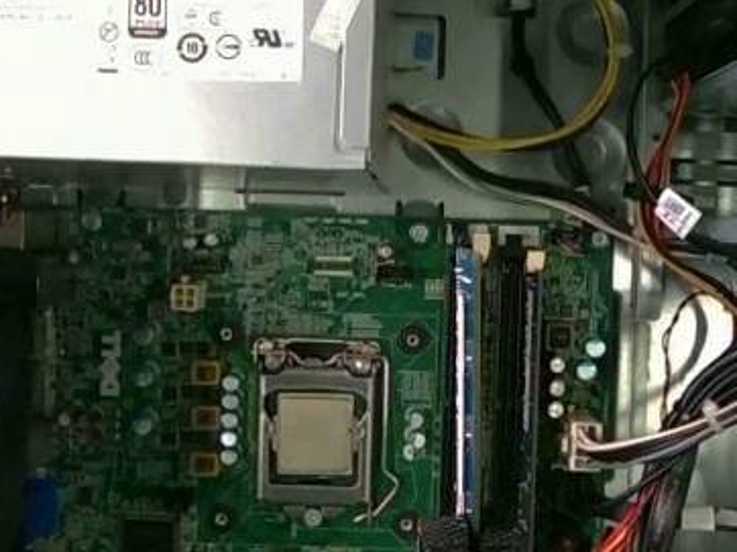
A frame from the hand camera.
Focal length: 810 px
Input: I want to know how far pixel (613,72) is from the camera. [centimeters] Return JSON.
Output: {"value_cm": 27.7}
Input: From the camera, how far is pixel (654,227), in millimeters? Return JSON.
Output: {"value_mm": 291}
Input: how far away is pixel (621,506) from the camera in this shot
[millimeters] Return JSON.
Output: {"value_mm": 282}
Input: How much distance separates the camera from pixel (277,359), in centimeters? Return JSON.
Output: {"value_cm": 32.7}
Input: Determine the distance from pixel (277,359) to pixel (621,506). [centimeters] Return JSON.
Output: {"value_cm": 14.1}
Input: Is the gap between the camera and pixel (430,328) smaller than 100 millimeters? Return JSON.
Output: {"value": false}
